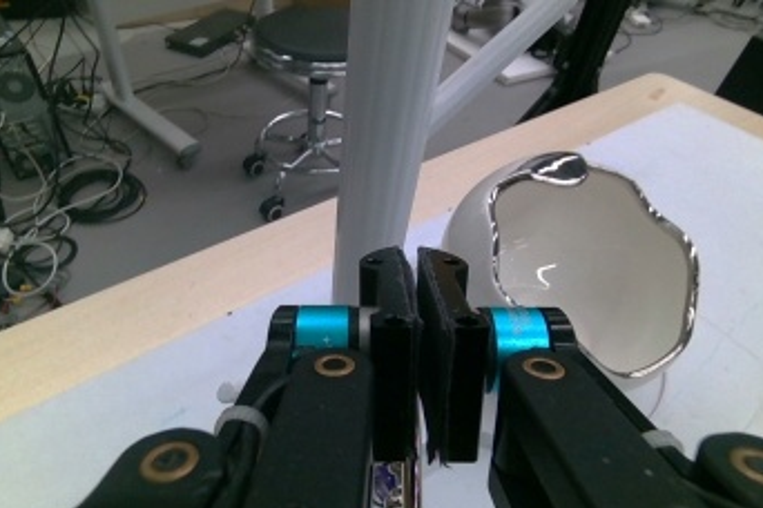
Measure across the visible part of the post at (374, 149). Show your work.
Real span ~ 1.9 cm
Endpoints: (345, 148), (423, 153)
Span in pixels = sqrt((423 - 345)**2 + (153 - 148)**2) = 78 px
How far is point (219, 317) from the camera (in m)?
0.31
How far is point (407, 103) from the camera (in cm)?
10.5
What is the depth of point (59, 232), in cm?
127.7
